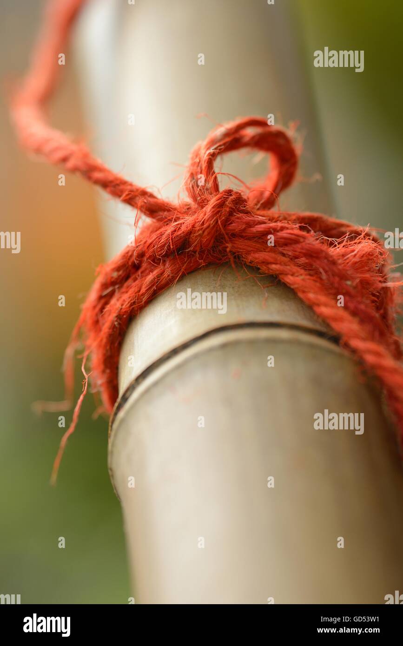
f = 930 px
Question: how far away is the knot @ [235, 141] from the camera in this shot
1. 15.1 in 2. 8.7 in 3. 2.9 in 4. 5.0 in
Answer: 2

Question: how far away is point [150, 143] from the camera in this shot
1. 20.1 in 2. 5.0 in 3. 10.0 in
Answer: 3

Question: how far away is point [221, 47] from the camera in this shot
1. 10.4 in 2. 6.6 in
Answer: 1

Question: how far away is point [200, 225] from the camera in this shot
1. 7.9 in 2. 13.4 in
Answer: 1

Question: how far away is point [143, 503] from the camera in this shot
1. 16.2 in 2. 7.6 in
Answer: 2

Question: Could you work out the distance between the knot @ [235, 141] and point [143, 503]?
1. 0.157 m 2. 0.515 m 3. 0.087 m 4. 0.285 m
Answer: 3

